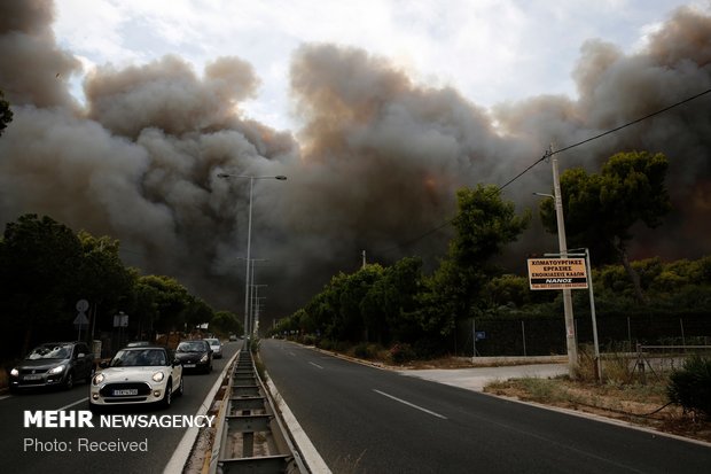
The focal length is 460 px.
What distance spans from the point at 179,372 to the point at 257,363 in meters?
7.55

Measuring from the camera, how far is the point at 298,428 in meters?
8.66

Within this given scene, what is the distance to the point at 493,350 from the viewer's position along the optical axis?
2845 cm

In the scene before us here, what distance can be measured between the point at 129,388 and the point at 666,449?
33.7 ft

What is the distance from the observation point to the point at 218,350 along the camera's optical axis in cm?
3734

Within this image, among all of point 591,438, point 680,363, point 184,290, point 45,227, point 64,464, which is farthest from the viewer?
point 184,290

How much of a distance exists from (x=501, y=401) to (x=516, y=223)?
54.6 feet

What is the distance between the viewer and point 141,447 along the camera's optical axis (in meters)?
7.30

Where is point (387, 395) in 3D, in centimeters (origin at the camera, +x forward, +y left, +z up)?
(1412, -96, -483)

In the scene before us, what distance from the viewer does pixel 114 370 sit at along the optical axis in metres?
10.8

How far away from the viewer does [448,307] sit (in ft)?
96.9

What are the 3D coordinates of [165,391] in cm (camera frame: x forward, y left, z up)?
(1071, 440, -359)

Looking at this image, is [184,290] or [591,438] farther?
[184,290]

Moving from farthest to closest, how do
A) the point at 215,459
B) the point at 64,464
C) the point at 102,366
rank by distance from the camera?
the point at 102,366, the point at 64,464, the point at 215,459

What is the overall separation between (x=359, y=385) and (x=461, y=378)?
614 centimetres

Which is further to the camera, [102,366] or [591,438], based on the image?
[102,366]

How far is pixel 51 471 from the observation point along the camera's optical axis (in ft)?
19.8

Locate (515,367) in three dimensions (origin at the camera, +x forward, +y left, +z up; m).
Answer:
(25.67, -8.88, -7.26)

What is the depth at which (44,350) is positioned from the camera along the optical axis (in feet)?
51.6

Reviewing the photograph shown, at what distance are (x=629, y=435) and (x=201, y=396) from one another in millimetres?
10693

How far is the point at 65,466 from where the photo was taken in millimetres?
6215

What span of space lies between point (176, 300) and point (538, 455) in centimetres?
5682

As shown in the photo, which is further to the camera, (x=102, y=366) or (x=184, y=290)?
(x=184, y=290)
